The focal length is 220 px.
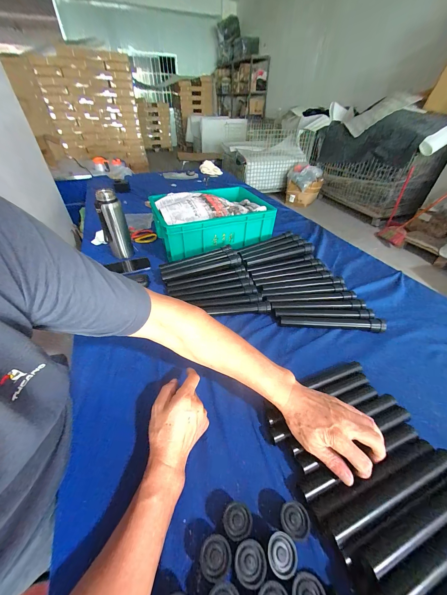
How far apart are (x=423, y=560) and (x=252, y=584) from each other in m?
0.194

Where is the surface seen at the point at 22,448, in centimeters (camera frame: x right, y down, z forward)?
(-20.8, 15.7, 22.8)

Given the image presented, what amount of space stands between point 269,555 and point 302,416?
156 mm

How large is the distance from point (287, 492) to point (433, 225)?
9.074 ft

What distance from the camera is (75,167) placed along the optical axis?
167.8 centimetres

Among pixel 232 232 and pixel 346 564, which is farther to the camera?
pixel 232 232

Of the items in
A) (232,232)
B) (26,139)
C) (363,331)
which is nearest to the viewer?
(363,331)

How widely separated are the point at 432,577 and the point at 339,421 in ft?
0.519

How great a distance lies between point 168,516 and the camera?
0.274m

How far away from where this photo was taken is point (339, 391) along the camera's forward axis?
0.415m

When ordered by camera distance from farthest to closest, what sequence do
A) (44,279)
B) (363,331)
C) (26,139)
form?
(26,139) > (363,331) > (44,279)

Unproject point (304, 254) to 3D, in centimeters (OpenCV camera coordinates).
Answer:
(28.0, -14.9, 76.5)

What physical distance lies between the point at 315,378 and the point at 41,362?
0.444 m

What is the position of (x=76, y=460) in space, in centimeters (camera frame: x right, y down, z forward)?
(-24.2, 26.9, 36.4)

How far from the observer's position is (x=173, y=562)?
0.876 feet

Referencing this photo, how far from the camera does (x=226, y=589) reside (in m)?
0.237

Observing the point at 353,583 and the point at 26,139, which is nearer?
the point at 353,583

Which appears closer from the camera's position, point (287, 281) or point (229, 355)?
point (229, 355)

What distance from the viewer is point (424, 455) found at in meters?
0.332

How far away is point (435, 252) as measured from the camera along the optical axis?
1949mm

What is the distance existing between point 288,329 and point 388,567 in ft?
1.239

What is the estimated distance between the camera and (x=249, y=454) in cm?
35.5

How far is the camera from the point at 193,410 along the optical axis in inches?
13.26
